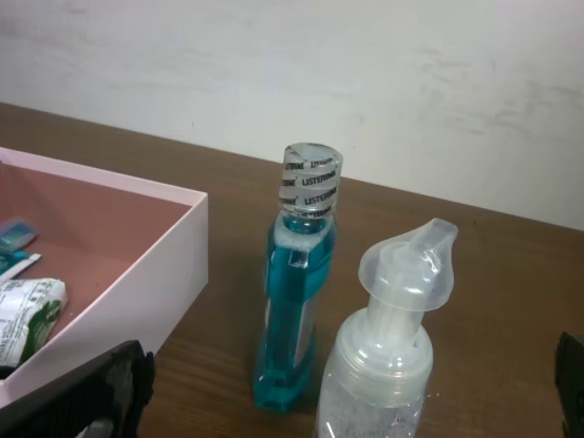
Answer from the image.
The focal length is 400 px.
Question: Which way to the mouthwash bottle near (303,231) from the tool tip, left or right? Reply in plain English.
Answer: Easy: left.

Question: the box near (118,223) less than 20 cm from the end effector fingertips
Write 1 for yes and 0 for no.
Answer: 0

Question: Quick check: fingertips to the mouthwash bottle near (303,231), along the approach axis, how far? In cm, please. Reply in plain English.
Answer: 11.8 cm from the fingertips.

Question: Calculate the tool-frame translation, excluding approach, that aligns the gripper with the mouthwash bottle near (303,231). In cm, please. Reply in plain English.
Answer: It's 1.8 cm to the left and 2.4 cm down.

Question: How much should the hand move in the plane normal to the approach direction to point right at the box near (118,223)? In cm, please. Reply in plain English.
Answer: The in-plane displacement from the gripper axis to the box near (118,223) amounts to 19.5 cm to the left and 7.8 cm down.

